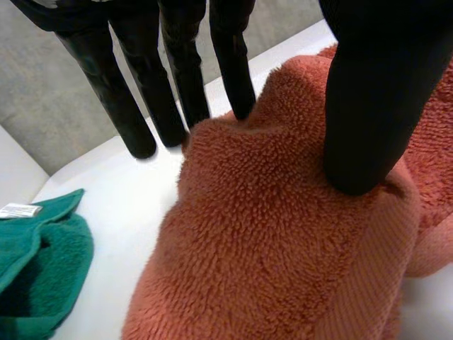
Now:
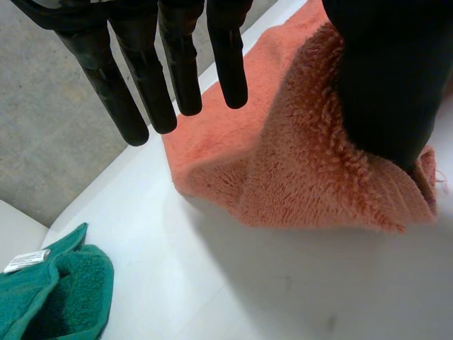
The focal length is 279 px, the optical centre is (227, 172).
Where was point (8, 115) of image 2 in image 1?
[39, 57]
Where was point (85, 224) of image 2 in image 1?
[82, 191]
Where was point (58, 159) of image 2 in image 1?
[75, 113]
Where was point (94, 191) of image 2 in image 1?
[101, 156]
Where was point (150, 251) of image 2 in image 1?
[132, 251]
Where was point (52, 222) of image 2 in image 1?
[54, 172]
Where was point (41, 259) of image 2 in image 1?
[30, 214]
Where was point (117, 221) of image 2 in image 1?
[112, 201]
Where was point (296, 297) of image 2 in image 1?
out of view
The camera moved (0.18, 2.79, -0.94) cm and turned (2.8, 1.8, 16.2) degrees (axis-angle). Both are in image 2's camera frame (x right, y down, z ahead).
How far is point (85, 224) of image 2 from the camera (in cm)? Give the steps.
Same point in image 1: (82, 191)
Lens distortion: small
Corrected for the turn = (82, 191) rotated by (-2.8, -1.8, -16.2) degrees = (83, 247)
Shift in y = 247 − 224 = 23 px
Pixels from centre = 247 − 172 = 75 px
Depth = (focal length × move down − pixels from centre × move ahead) / shift = (279 × 2.79 − 75 × (-0.94)) / 23 = (778.41 − (-70.5)) / 23 = 848.91 / 23 = 36.9 cm
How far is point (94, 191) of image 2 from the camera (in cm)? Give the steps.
Same point in image 1: (101, 156)
Lens distortion: small
Corrected for the turn = (101, 156) rotated by (-2.8, -1.8, -16.2) degrees = (93, 207)
Shift in y = 207 − 191 = 16 px
Pixels from centre = 207 − 172 = 35 px
Depth = (focal length × move down − pixels from centre × move ahead) / shift = (279 × 2.79 − 35 × (-0.94)) / 16 = (778.41 − (-32.9)) / 16 = 811.31 / 16 = 50.7 cm
